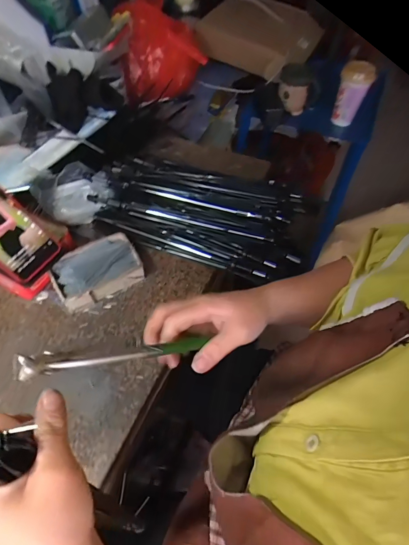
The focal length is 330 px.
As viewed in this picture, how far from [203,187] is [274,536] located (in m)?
0.476

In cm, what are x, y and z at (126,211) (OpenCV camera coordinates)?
(-13.3, -10.5, 56.9)

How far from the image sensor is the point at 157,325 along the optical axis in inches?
12.24

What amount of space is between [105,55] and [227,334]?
705 millimetres

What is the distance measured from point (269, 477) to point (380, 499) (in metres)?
0.084

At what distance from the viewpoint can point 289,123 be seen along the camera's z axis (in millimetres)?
939

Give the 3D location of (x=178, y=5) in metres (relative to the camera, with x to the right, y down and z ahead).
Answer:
(-0.084, -0.865, 1.072)

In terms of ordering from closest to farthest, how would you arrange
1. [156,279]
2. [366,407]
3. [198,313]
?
[366,407], [198,313], [156,279]

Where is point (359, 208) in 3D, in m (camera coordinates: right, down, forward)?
(0.764, -0.316, 1.631)

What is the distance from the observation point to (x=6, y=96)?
2.059 ft

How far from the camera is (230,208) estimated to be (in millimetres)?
555

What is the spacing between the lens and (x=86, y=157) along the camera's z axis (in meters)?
0.671

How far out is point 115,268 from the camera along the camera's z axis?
51.9 centimetres

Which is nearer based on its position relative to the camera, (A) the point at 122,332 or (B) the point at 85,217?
(A) the point at 122,332

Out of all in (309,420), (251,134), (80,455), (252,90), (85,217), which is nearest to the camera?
(309,420)

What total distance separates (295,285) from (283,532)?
222 millimetres

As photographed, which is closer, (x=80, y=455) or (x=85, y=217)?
(x=80, y=455)

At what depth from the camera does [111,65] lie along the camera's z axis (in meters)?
0.746

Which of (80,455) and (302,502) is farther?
(80,455)

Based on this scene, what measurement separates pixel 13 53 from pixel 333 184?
122.8 cm

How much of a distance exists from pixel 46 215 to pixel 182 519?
1.704 ft

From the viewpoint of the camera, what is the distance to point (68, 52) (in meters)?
0.682

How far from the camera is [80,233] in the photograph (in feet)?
1.954
